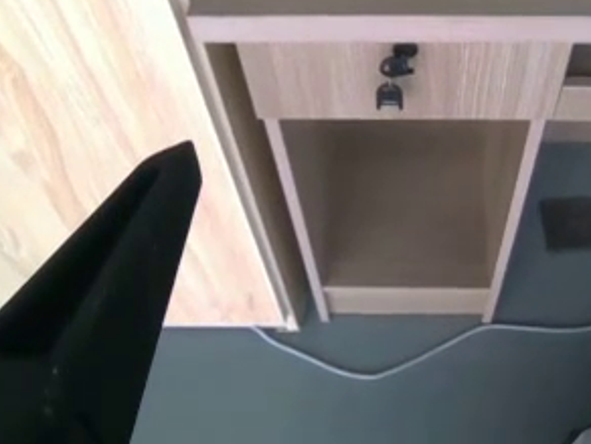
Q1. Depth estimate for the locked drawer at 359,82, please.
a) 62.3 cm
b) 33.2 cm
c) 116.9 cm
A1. a

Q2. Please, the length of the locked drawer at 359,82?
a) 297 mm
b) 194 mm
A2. a

